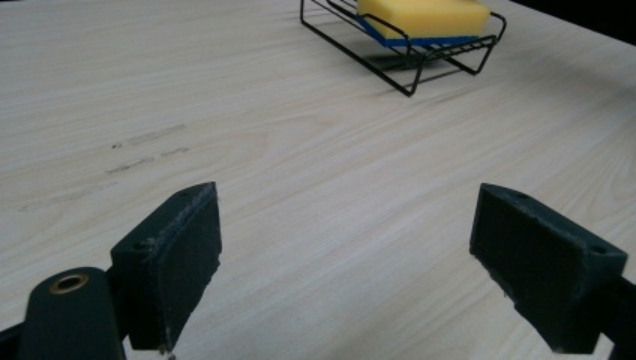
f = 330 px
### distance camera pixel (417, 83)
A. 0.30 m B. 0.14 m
A. 0.30 m

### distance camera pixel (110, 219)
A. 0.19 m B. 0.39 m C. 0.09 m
A. 0.19 m

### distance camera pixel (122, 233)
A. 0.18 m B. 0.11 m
A. 0.18 m

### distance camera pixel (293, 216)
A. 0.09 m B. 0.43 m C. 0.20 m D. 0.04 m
C. 0.20 m

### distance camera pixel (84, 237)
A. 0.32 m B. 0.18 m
B. 0.18 m

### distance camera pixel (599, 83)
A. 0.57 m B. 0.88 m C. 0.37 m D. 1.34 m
C. 0.37 m

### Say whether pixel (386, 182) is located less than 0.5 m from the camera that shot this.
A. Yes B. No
A. Yes

